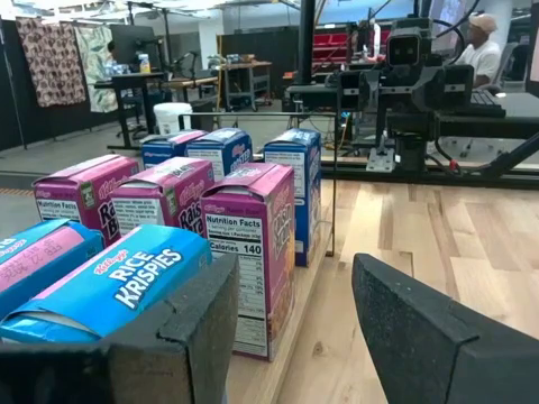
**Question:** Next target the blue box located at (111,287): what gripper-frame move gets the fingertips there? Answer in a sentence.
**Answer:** The fingertips need to go 0.062 meters to the left, 0.013 meters down and 0.009 meters forward.

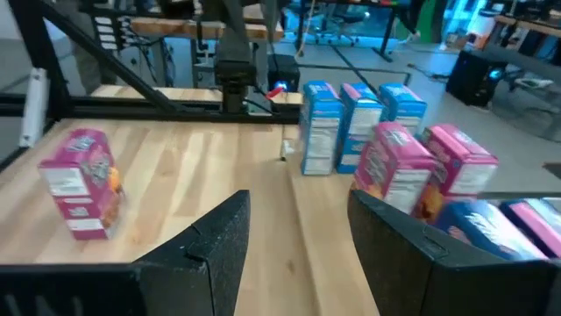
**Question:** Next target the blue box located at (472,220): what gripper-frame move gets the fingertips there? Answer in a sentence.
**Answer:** The fingertips need to go 0.133 meters to the right, 0.063 meters down and 0.084 meters forward.

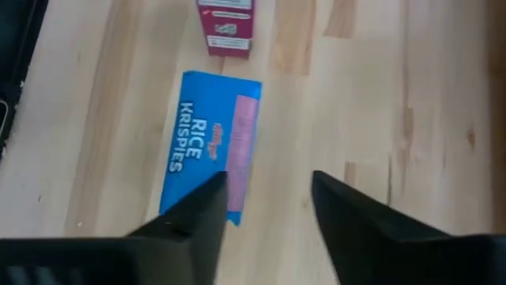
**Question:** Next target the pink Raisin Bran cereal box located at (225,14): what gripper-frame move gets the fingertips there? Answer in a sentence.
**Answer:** The fingertips need to go 0.030 meters to the left, 0.076 meters up and 0.115 meters forward.

